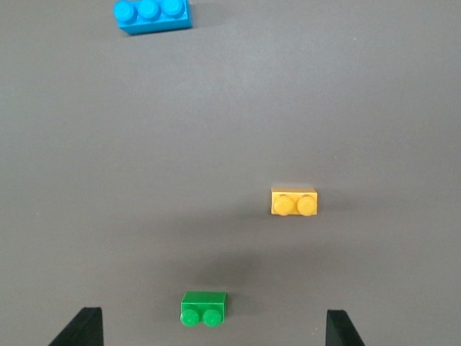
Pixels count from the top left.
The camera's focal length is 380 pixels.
Were the wrist camera rolled upside down about its lens axis, would the blue brick at (149, 14) show up to the left or right of the yellow block at (288, 200)?
1) right
2) left
Answer:
1
Sorting the yellow block at (288, 200) and the green brick at (205, 307) by pixel x in ascending order, which comes first, the green brick at (205, 307) or the yellow block at (288, 200)?
1) the yellow block
2) the green brick
Answer:
2
Sweeping your gaze up the frame from its lower edge, which would you notice first, the yellow block at (288, 200) or the blue brick at (149, 14)?
1) the yellow block
2) the blue brick
Answer:
1
